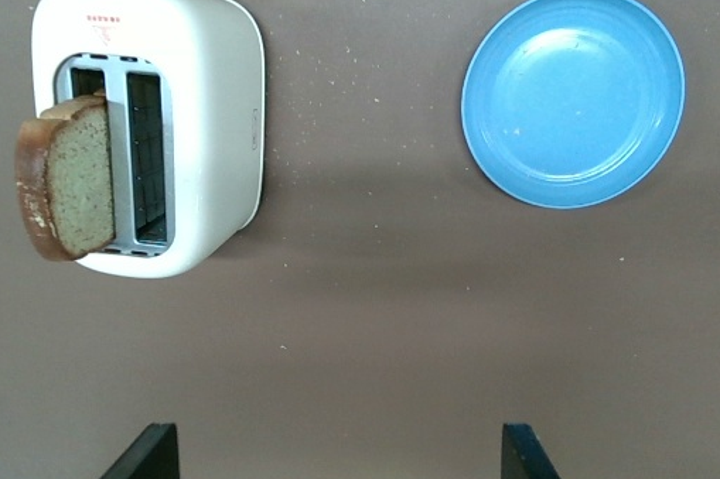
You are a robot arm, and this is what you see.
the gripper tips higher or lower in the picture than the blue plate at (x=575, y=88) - Lower.
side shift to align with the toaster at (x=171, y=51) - 13.1 cm left.
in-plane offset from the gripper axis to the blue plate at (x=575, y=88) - 19.4 cm right / 16.1 cm up.
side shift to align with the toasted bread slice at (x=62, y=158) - 19.2 cm left.
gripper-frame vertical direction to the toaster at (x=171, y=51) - Up.
